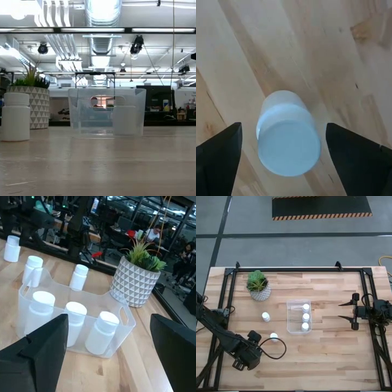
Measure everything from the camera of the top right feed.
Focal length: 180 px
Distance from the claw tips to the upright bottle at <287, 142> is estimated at 0.5 inches.
